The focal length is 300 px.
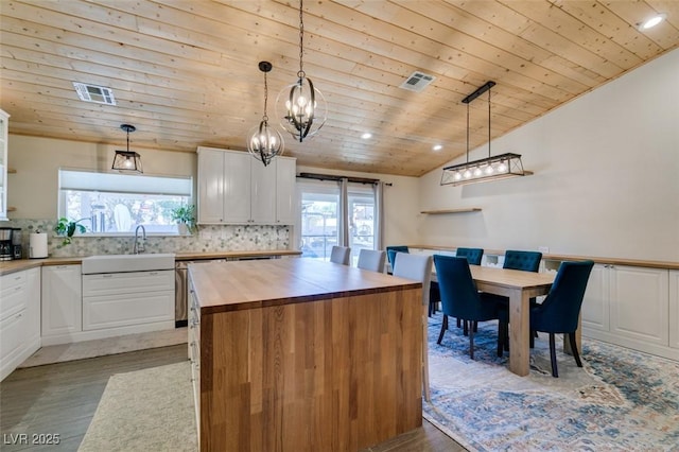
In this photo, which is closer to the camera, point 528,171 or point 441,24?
point 441,24

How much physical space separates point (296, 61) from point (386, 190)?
11.9ft

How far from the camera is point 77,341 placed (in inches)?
132

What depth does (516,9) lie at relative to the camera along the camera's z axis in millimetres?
2578

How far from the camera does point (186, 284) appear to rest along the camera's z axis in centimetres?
388

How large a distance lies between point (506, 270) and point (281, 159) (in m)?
3.51

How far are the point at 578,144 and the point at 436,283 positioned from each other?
2.62 m

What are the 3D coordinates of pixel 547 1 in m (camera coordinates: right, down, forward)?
(1.76, -1.89, 2.54)

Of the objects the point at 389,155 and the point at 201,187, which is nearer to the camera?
the point at 201,187

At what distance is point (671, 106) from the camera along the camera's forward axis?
3215 millimetres

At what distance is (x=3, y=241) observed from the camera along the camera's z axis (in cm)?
330

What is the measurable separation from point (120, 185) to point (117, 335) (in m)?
1.99

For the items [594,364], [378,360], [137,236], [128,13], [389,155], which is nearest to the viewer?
[378,360]

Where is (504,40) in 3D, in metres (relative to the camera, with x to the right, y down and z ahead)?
(1.59, -1.79, 2.91)

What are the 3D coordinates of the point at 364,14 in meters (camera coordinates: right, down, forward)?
(0.21, -1.76, 2.51)

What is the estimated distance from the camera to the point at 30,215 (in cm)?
365

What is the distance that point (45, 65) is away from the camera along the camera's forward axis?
2652mm

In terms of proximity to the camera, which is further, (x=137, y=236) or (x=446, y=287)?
(x=137, y=236)

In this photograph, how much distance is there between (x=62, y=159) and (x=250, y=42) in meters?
3.03

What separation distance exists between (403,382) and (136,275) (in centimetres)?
333

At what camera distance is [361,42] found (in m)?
2.79

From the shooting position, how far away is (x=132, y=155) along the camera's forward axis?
3.41 metres

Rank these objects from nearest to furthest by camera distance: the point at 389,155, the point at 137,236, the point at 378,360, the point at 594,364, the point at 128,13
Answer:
1. the point at 378,360
2. the point at 128,13
3. the point at 594,364
4. the point at 137,236
5. the point at 389,155
